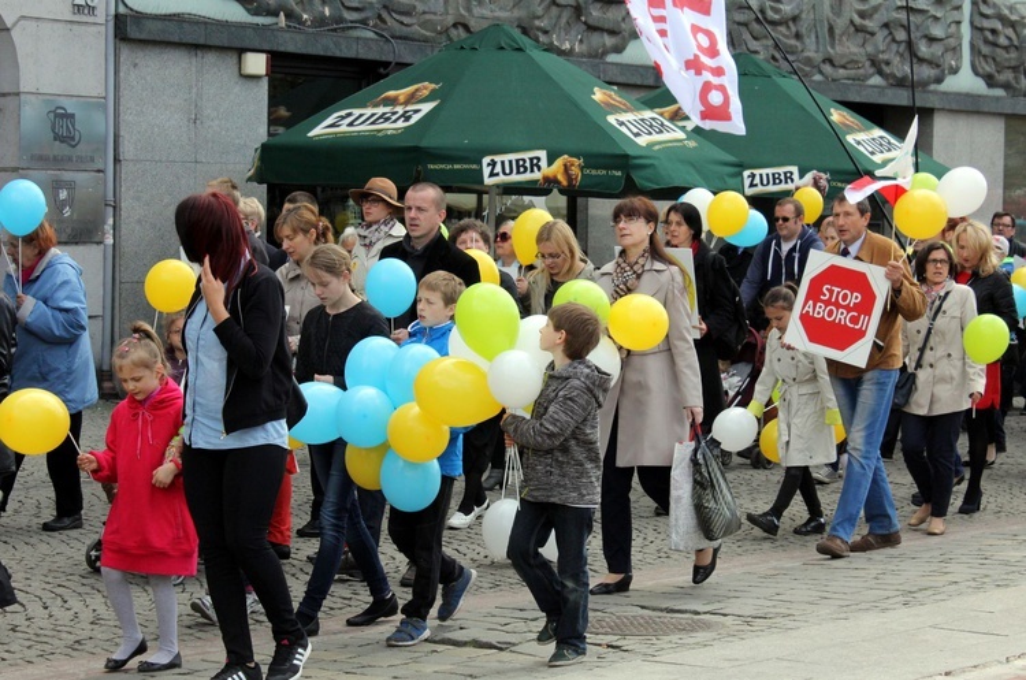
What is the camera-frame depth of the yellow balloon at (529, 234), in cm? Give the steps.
Edges: (543, 209), (521, 264)
True size parallel to the image plane ≈ 35.5 cm
Size in the image = √((543 - 521)² + (264 - 209)²) = 59 px
Focal length ≈ 3470 px
Distance = focal length × true size / size in the image = 3470 × 35.5 / 59 = 2087.9 cm
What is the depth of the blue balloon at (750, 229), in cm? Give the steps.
Edges: (760, 212), (732, 245)
True size parallel to the image plane ≈ 31.7 cm
Size in the image = √((760 - 732)² + (245 - 212)²) = 43 px
Distance = focal length × true size / size in the image = 3470 × 31.7 / 43 = 2558.1 cm
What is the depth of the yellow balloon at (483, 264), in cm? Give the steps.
Edges: (474, 248), (494, 284)
True size parallel to the image plane ≈ 21.2 cm
Size in the image = √((494 - 474)² + (284 - 248)²) = 41 px
Distance = focal length × true size / size in the image = 3470 × 21.2 / 41 = 1794.2 cm
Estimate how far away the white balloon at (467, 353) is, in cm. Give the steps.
Edges: (450, 333), (487, 372)
True size parallel to the image plane ≈ 21.3 cm
Size in the image = √((487 - 450)² + (372 - 333)²) = 54 px
Distance = focal length × true size / size in the image = 3470 × 21.3 / 54 = 1368.7 cm
